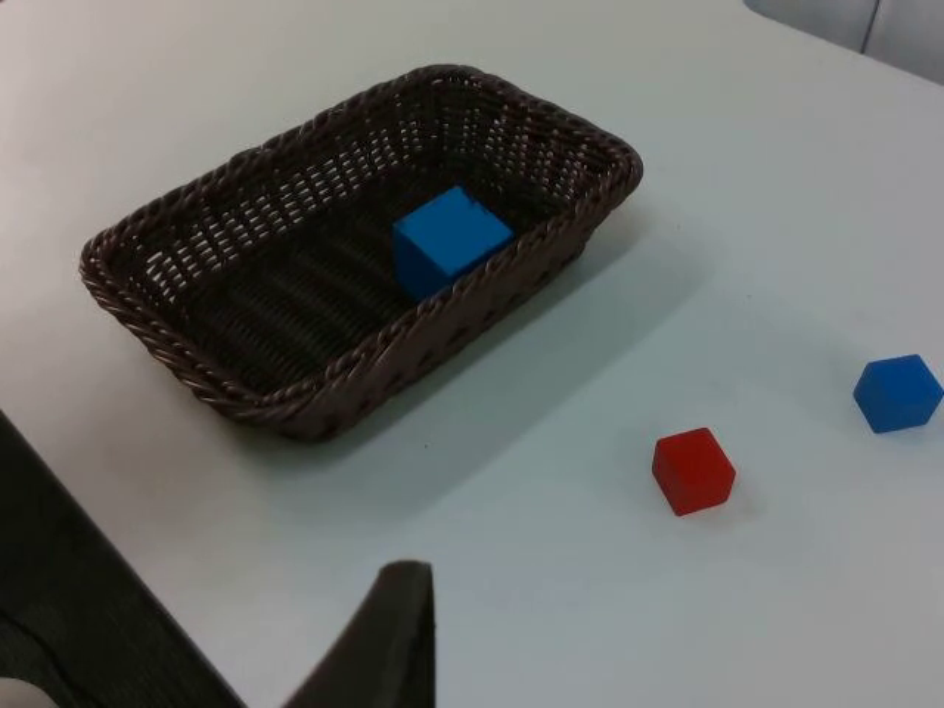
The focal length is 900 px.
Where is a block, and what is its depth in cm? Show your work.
Location: (450, 241)
Edges: (395, 272), (488, 209)
Apparent size = sqrt((488 - 395)^2 + (272 - 209)^2) = 112 px
Physical size ≈ 6.6 cm
Depth = focal length * physical size / apparent size = 900 * 6.6 / 112 = 53.0 cm
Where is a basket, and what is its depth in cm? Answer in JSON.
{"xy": [444, 329], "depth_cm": 47.2}
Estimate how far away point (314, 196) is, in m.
0.58
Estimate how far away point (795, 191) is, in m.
0.62
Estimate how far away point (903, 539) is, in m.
0.44
